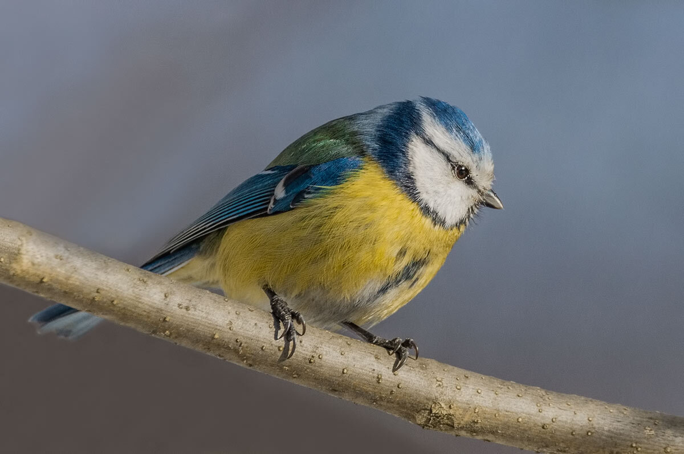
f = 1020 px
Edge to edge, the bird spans 54 mm.
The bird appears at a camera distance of 208 mm.
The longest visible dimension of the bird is 103 mm.
